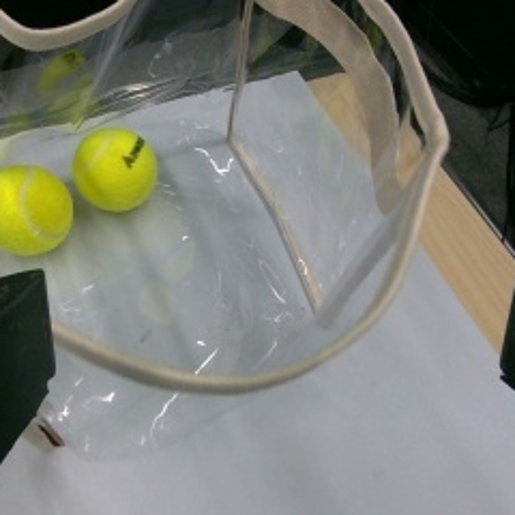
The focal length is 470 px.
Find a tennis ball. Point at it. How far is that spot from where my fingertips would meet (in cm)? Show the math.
Where the fingertips would meet: at (274, 284), depth ≈ 11.2 cm
Tennis ball: at (24, 202), depth ≈ 32.9 cm
Forward = object depth - fingertip depth = 32.9 - 11.2 = 21.7 cm
Right of the fingertips ≈ -15.9 cm
Down from the fingertips ≈ -4.5 cm
Distance = √(forward² + right² + down²) = √(21.7² + (-15.9)² + (-4.5)²) = 27.3 cm
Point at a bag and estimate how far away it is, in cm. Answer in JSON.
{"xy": [219, 284], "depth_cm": 37.8}
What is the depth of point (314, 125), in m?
0.473
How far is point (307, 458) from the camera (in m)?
0.323
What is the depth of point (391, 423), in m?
0.341
